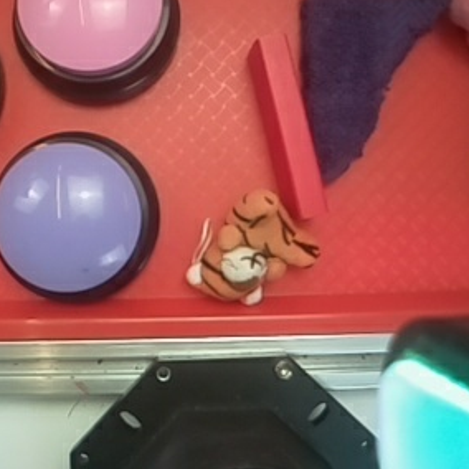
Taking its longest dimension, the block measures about 9.1 centimetres.
